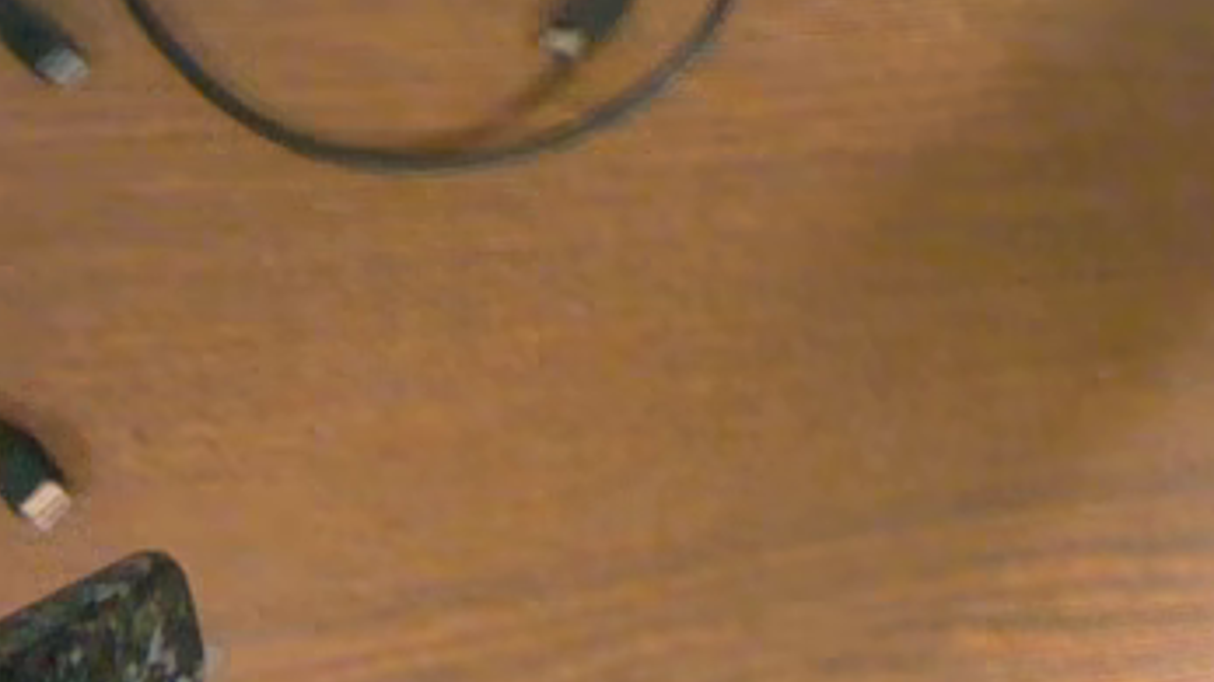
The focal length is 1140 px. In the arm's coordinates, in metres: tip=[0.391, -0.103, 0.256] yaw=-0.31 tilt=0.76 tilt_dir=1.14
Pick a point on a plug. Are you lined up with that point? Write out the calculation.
Plug: at (43, 47)
Going straight down, the gripper lands at: (657, 589)
Offset right in the picture ≈ -0.205 m
Offset up in the picture ≈ 0.165 m
Picture right, in the arm's axes = (cos(yaw), sin(yaw)) = (cos(-0.31), sin(-0.31)) = (0.952, -0.305)
Picture up, in the arm's axes = (-sin(yaw), cos(yaw)) = (0.305, 0.952)
Move = offset right · picture right + offset up · picture up = -0.205 · (0.952, -0.305) + 0.165 · (0.305, 0.952) = (-0.145, 0.220) m
New position = tip + move = (0.391, -0.103) + (-0.145, 0.220) = (0.246, 0.117) m
Length of the move = √((-0.145)² + 0.220²) = 0.263 m
Lined up (within 0.02 m)? 0.263 ≥ 0.02, so no
